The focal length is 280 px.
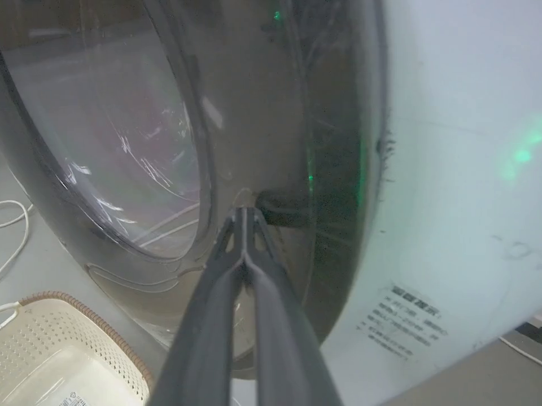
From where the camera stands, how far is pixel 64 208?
1.066ft

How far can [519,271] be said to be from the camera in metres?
0.10

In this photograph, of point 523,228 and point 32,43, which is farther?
point 32,43

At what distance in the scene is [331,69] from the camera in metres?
0.09

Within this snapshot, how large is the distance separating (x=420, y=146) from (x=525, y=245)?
46 mm

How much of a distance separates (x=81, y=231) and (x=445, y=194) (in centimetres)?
37.3

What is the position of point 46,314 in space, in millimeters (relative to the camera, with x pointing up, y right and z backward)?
(-195, -388, -429)

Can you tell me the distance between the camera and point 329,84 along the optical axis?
9.1 centimetres

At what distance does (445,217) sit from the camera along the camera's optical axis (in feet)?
0.34

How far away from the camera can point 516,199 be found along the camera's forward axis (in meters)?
0.09

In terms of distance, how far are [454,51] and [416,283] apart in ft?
0.29

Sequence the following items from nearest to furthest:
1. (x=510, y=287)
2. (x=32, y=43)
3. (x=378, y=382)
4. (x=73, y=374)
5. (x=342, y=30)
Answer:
1. (x=342, y=30)
2. (x=510, y=287)
3. (x=378, y=382)
4. (x=32, y=43)
5. (x=73, y=374)

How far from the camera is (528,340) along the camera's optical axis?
0.69 m

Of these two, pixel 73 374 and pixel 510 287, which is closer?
pixel 510 287

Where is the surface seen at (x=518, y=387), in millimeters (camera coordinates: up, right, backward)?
(-393, 526, -611)

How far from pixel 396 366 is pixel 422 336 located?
0.03 meters

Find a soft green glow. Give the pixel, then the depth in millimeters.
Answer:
(529, 144), 82 millimeters

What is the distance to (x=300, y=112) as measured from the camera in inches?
3.67
